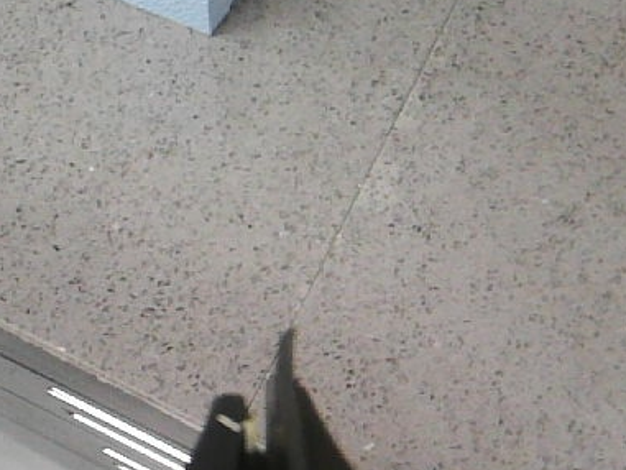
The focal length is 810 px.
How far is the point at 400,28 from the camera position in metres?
0.390

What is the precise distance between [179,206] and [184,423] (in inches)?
3.60

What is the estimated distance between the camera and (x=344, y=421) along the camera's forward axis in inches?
12.21

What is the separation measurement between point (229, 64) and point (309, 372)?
0.490 feet

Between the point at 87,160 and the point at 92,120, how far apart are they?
2.0 cm

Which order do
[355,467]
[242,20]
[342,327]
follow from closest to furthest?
[355,467] → [342,327] → [242,20]

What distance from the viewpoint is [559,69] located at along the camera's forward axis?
38.7 cm

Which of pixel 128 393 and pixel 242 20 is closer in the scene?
pixel 128 393

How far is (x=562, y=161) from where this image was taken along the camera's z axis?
14.40 inches

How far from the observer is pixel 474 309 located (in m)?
0.333

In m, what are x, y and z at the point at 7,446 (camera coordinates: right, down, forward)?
(-0.413, 0.286, 1.071)

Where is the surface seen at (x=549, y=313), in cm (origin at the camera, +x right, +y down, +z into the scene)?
(9.5, 3.1, 33.6)

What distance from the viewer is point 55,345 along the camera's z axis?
1.026ft

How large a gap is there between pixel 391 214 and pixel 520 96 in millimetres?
87

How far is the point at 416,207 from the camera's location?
0.351m

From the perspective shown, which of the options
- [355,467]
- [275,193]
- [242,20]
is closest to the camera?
[355,467]

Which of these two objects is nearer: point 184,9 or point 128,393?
point 128,393

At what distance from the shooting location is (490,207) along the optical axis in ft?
1.160

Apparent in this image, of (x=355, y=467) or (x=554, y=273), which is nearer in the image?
(x=355, y=467)

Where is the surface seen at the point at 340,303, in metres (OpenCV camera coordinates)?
(0.011, 0.028, 0.330)

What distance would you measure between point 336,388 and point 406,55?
6.41 inches

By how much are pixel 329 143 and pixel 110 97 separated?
0.101 meters

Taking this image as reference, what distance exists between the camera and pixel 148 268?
0.329m
